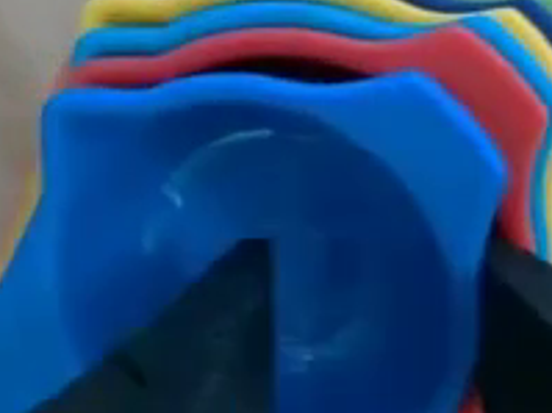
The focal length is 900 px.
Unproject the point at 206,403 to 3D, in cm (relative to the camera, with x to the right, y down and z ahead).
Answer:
(-0.5, 1.4, 6.7)

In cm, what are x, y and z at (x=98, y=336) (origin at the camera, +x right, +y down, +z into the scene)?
(-2.2, 1.6, 11.5)

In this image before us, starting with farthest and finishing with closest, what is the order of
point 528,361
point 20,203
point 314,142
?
point 20,203, point 314,142, point 528,361

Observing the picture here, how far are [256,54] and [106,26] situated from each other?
22 millimetres

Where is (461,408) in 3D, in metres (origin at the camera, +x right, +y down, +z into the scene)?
(0.022, 0.024, 0.108)

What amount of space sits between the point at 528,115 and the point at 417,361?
0.03 m

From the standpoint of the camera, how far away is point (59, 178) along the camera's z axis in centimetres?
11.1

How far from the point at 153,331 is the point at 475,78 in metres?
0.05

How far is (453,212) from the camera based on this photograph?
10.0 centimetres

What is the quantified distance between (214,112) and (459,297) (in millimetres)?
35

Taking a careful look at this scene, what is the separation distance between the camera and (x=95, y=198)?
0.371 ft

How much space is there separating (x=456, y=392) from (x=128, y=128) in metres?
0.05

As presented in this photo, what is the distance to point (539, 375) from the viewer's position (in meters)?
0.08

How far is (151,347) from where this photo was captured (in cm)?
7.6

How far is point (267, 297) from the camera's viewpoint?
90 millimetres

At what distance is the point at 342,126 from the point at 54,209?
0.04 metres

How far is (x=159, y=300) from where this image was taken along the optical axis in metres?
0.12

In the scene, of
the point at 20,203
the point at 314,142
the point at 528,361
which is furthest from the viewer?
the point at 20,203

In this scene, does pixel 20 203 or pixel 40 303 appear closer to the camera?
pixel 40 303

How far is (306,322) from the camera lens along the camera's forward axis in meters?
0.12

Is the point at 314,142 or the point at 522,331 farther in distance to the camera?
the point at 314,142

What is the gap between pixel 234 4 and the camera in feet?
0.36
